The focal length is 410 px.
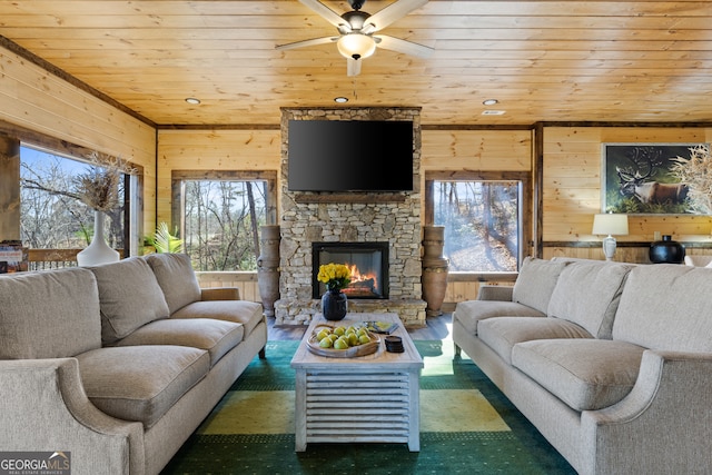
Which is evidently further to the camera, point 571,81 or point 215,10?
point 571,81

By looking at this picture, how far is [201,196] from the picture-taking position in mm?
5688

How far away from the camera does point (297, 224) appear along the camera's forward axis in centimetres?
495

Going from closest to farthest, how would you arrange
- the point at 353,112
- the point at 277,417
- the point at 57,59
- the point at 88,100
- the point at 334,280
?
the point at 277,417 → the point at 334,280 → the point at 57,59 → the point at 88,100 → the point at 353,112

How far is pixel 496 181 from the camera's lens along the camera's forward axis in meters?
5.60

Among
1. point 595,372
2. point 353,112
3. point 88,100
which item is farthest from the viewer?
point 353,112

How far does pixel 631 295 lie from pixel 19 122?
4445 millimetres

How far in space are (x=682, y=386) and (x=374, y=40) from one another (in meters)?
2.43

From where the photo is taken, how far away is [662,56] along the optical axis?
3357 mm

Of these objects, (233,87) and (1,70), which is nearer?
(1,70)

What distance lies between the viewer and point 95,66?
3.58 meters

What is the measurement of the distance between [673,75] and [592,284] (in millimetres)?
2632

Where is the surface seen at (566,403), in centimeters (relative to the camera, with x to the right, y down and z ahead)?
(93, 73, 179)

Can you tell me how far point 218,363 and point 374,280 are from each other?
2.77 meters

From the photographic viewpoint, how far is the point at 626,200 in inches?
209

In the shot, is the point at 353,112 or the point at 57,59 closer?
the point at 57,59

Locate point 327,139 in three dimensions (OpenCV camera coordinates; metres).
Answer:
(-0.33, -1.14, 4.73)

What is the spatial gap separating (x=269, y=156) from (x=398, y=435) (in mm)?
4302

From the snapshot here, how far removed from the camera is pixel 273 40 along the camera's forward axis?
313 centimetres

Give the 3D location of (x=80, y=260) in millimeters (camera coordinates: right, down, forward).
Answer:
(-1945, 165, 2867)

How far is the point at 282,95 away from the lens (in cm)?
443

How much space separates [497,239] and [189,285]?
13.3 feet

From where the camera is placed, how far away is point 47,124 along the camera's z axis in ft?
11.5
